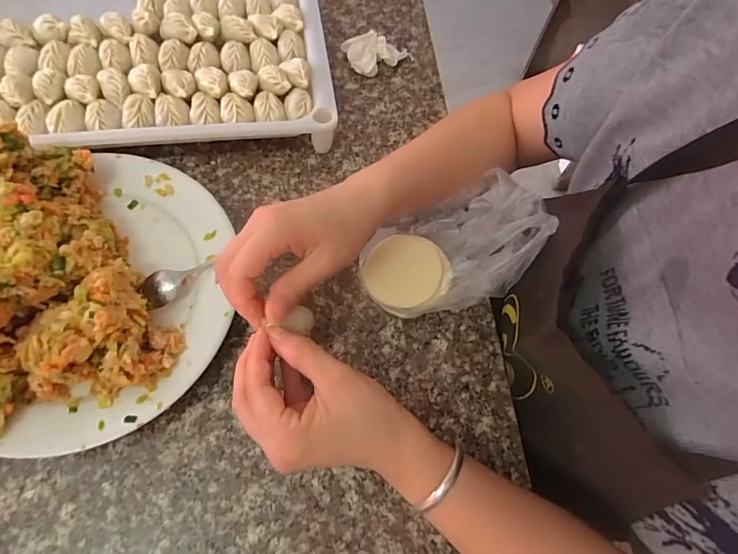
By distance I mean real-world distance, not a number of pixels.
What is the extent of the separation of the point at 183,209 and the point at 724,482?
41.0 centimetres

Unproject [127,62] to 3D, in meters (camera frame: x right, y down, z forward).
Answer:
(-0.236, -0.210, 0.419)

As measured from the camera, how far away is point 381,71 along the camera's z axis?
1.622 ft

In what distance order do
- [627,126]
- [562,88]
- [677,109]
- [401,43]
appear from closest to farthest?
[677,109]
[627,126]
[562,88]
[401,43]

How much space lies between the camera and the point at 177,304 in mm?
352

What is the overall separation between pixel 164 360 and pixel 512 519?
262mm

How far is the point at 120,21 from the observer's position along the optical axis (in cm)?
42.5

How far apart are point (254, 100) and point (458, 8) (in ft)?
4.990

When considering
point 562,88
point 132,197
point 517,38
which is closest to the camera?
point 562,88

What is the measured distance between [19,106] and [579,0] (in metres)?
1.441

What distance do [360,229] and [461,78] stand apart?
1455 millimetres

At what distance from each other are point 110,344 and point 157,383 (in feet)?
0.147

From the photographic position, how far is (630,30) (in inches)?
11.14

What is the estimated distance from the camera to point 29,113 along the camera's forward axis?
1.231 ft

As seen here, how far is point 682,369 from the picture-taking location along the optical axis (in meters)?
0.227

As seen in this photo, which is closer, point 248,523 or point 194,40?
point 248,523

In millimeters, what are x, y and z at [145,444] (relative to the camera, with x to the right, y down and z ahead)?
(-168, 125, 321)

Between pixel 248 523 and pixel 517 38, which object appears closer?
pixel 248 523

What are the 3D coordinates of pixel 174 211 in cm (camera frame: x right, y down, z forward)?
(-17.2, -5.8, 37.9)

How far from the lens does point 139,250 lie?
0.370 meters

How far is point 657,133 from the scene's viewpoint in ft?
0.864

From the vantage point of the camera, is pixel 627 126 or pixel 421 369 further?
pixel 421 369

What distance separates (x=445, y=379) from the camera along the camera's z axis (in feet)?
1.175
